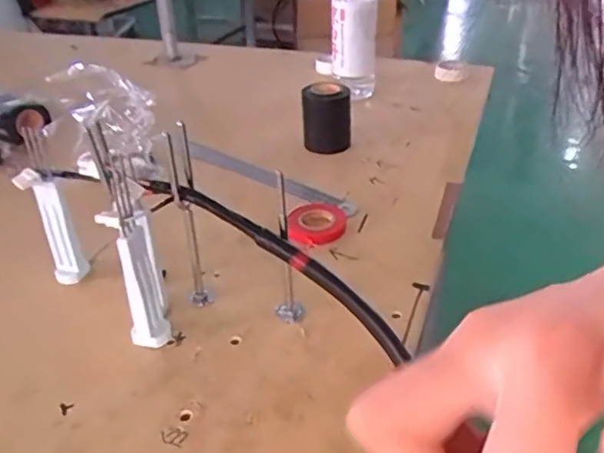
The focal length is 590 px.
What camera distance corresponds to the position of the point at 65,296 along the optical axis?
521 millimetres

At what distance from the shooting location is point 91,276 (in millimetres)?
543

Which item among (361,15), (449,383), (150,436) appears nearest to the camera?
(449,383)

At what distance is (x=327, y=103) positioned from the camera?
2.326ft

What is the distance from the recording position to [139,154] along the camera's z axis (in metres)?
0.708

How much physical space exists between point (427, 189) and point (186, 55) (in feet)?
2.338

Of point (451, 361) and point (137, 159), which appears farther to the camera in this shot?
point (137, 159)

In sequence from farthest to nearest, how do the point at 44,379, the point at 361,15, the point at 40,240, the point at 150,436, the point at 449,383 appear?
the point at 361,15, the point at 40,240, the point at 44,379, the point at 150,436, the point at 449,383

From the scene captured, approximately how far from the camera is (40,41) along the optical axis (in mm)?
1453

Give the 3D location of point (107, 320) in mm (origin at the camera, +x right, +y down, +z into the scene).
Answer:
(-161, 78, 490)

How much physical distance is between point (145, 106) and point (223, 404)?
1.211ft

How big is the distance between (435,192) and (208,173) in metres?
0.252

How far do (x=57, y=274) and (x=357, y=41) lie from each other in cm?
52.4

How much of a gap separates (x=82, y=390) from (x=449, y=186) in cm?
42.9

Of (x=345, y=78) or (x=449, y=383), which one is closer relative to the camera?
(x=449, y=383)

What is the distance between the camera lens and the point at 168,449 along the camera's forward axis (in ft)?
1.246

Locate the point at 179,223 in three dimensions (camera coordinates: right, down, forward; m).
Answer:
(-0.111, -0.003, 0.535)

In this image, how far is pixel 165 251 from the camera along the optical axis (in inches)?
21.16

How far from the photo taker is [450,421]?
16.8 cm

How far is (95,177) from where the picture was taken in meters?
0.481

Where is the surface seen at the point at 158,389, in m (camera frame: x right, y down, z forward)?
(-0.102, 0.116, 0.419)

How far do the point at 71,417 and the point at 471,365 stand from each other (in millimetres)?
326

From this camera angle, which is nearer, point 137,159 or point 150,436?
point 150,436
